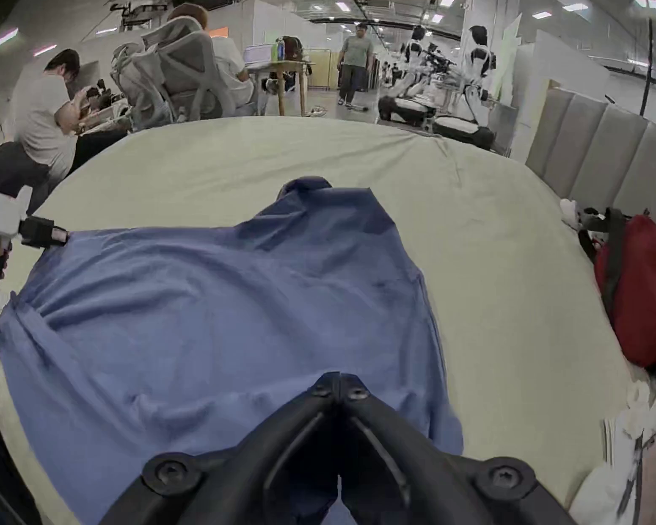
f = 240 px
1. Of the two, the spot at x=186, y=179 and the spot at x=436, y=111, which one is farther back? Tell me briefly.
Probably the spot at x=436, y=111.
2. How distant is the spot at x=278, y=71 from the spot at x=383, y=373? Tell me briefly.
Roughly 195.0 centimetres.
3. Judging from the image, how far is the spot at x=489, y=341 from the spot at x=186, y=179? Tell me briefly.
Somewhere around 54.1 centimetres.
4. Work out how far the spot at x=383, y=373 is from the camera's viewpoint. Tell me briefly.
Depth: 16.4 centimetres.
5. How far would I have to move to get from the spot at x=436, y=111 to the spot at x=256, y=286 in a straight line? Tell me briefly.
roughly 392.6 centimetres
6. Ranking the spot at x=297, y=229 and the spot at x=256, y=286 by distance from the camera, which comes out farther? Tell me briefly.
It's the spot at x=297, y=229.
7. What depth does the camera see the spot at x=278, y=71 at? Tell me briefly.
137.7 centimetres or so.
8. How far away from the viewer does the spot at x=489, y=341 sit? Tell me briefly.
Depth: 18.8 centimetres.
